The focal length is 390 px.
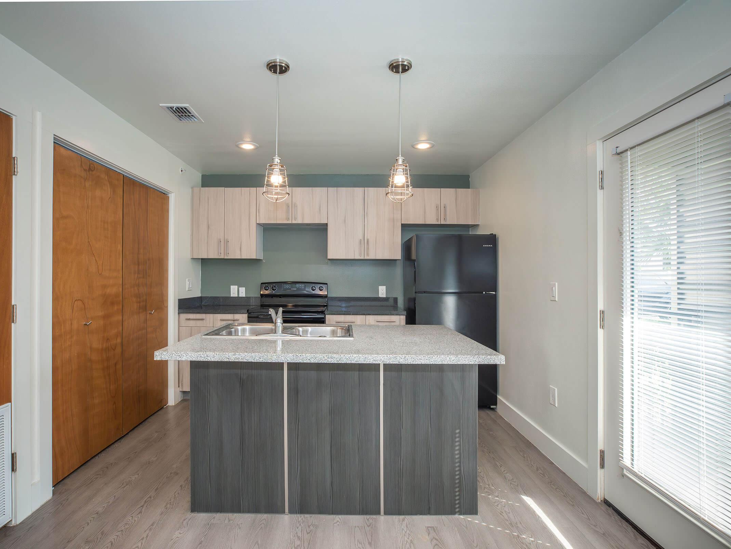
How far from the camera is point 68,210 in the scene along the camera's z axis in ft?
7.55

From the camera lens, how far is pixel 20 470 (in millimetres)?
1911

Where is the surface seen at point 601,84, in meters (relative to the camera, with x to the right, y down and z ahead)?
(1.33, -1.07, 2.24)

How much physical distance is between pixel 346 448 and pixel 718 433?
5.16 ft

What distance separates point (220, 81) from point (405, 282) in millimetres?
2642

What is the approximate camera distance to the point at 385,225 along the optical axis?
4196mm

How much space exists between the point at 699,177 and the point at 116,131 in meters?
3.45

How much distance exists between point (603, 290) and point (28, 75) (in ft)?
11.0

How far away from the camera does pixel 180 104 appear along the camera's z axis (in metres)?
2.59

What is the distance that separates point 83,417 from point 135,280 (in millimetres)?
1086

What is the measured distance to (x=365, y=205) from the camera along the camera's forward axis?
418cm

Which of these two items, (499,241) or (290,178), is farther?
(290,178)

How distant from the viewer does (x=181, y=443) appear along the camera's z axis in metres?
2.86

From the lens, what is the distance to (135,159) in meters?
3.01

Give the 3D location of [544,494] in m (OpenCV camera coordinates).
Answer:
(1.03, 1.27, 2.27)

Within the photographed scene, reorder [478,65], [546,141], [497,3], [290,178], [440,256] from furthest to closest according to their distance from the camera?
[290,178]
[440,256]
[546,141]
[478,65]
[497,3]

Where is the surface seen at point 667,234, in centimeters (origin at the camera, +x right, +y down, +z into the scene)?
(137, -18, 181)

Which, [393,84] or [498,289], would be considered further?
[498,289]

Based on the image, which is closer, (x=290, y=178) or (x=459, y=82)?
(x=459, y=82)

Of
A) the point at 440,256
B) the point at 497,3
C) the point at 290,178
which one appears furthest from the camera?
the point at 290,178

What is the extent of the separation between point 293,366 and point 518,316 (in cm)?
212

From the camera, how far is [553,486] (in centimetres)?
236

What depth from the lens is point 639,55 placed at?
1955mm
